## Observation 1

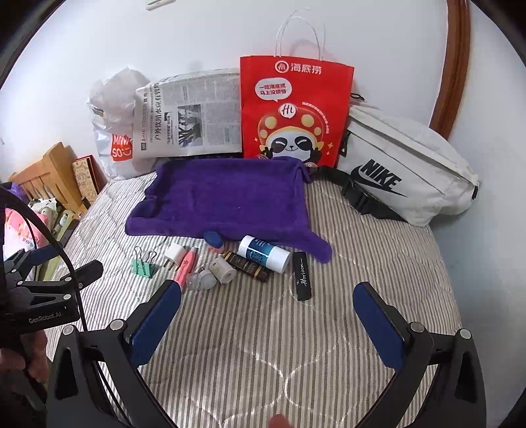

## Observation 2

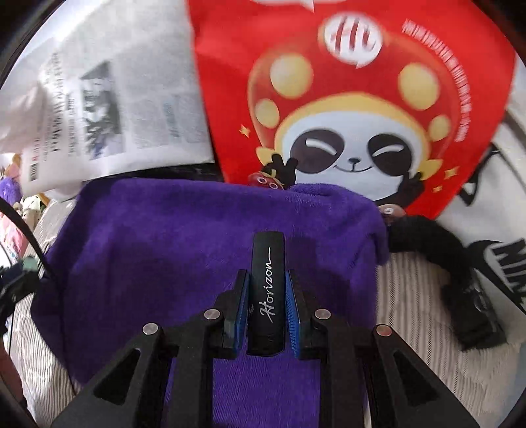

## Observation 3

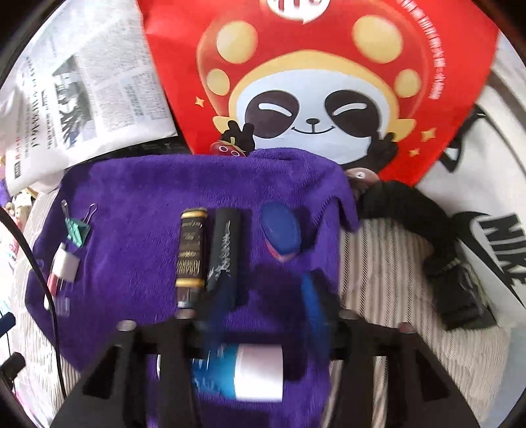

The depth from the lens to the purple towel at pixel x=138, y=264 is 0.15 m.
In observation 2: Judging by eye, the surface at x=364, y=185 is 0.14 m from the camera.
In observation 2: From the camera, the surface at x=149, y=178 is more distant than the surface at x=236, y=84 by 0.07 m.
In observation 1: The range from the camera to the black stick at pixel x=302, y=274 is 0.29 m.
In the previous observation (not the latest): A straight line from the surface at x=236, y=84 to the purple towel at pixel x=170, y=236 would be 0.14 m long.
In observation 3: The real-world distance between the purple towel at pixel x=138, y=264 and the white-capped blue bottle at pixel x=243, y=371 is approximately 0.12 m.
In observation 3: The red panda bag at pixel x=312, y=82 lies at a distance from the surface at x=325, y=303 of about 0.12 m.
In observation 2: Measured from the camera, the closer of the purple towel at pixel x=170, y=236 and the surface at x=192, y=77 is the surface at x=192, y=77.
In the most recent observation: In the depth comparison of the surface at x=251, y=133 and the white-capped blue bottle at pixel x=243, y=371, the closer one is the white-capped blue bottle at pixel x=243, y=371.
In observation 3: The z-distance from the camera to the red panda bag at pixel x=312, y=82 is 0.10 m.
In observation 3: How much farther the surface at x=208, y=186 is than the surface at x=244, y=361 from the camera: 0.07 m.
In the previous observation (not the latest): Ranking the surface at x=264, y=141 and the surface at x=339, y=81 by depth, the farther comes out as the surface at x=264, y=141.
